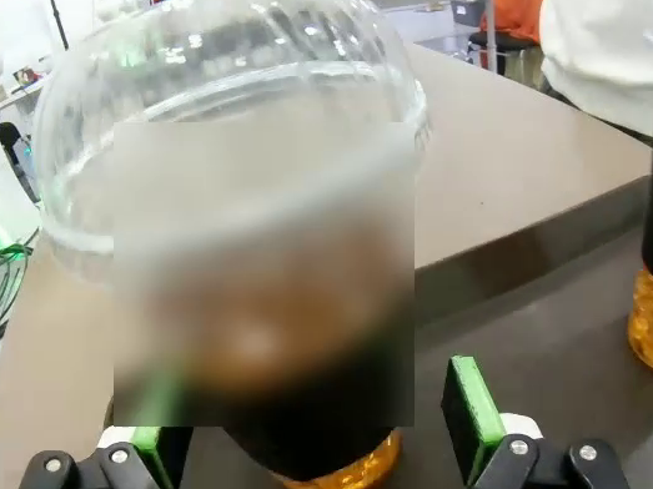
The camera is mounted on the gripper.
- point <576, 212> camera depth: 24.8 cm
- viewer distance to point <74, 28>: 213.1 cm
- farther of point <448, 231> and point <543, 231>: point <448, 231>
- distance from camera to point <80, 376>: 25.1 cm
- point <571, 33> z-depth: 43.1 cm
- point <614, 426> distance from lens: 16.4 cm
